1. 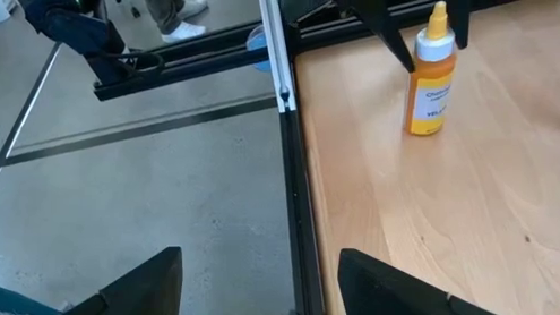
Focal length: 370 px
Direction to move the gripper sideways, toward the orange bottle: right.
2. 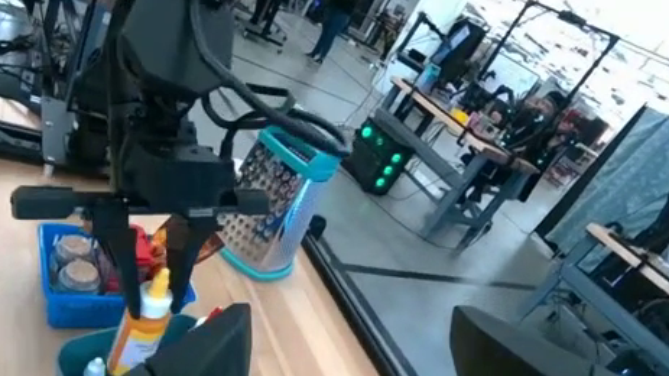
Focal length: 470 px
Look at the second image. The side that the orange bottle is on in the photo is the left.
